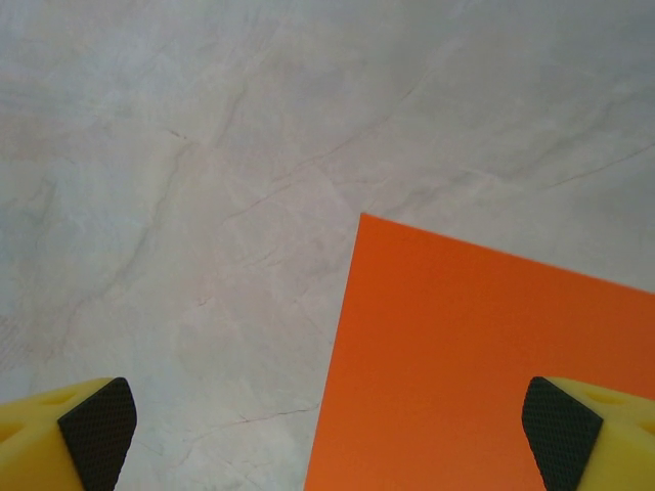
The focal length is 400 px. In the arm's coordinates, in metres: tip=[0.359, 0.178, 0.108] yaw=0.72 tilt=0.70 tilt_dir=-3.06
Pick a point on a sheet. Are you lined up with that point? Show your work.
Sheet: pixel (491, 368)
Where the gripper would land if lowered vertically: (454, 316)
Offset right in the image ~ 0.015 m
Offset up in the image ~ -0.020 m
Image right, in the arm's axes = (cos(yaw), sin(yaw)) = (cos(0.72), sin(0.72)) = (0.752, 0.659)
Image up, in the arm's axes = (-sin(yaw), cos(yaw)) = (-0.659, 0.752)
Move = offset right * image right + offset up * image up = 0.015 * (0.752, 0.659) + (-0.020) * (-0.659, 0.752) = (0.024, -0.005) m
Target = tip + move = (0.359, 0.178) + (0.024, -0.005) = (0.383, 0.173) m
Length of the move = sqrt(0.024**2 + (-0.005)**2) = 0.025 m
Lined up (within 0.02 m)? 0.025 >= 0.02, so no
